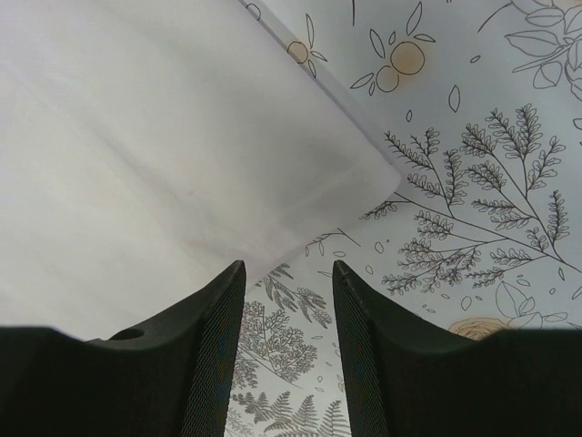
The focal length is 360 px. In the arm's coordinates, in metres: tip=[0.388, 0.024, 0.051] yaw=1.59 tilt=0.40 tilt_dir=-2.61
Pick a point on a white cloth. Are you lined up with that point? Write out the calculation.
White cloth: pixel (173, 150)
Where the gripper would land: (304, 222)
Error right in the picture ≈ -0.066 m
Error up in the picture ≈ 0.033 m
Picture right, in the arm's axes = (cos(yaw), sin(yaw)) = (cos(1.59), sin(1.59)) = (-0.019, 1.000)
Picture up, in the arm's axes = (-sin(yaw), cos(yaw)) = (-1.000, -0.019)
Move = error right × picture right + error up × picture up = -0.066 × (-0.019, 1.000) + 0.033 × (-1.000, -0.019) = (-0.032, -0.067) m
Goal = tip + move = (0.388, 0.024) + (-0.032, -0.067) = (0.356, -0.043) m
Length of the move = √((-0.032)² + (-0.067)²) = 0.074 m
Lined up (within 0.02 m)? 0.074 ≥ 0.02, so no
